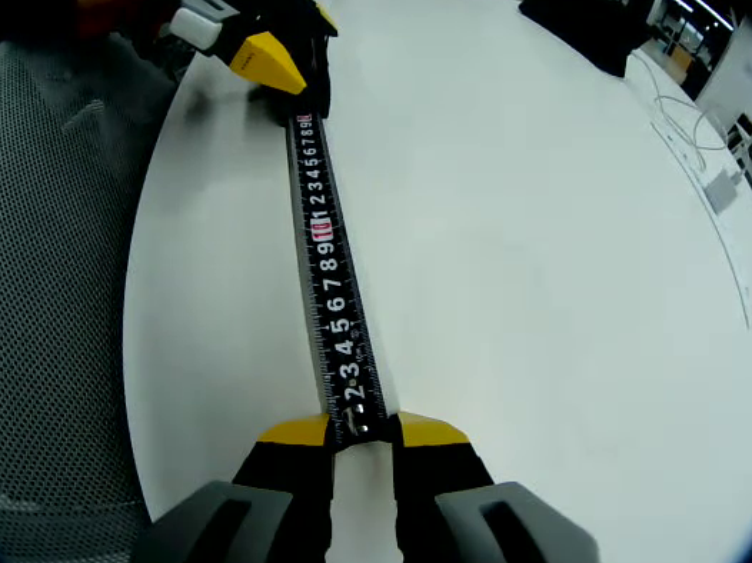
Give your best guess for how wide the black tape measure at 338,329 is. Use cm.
2.6 cm
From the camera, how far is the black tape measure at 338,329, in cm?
13.0 cm
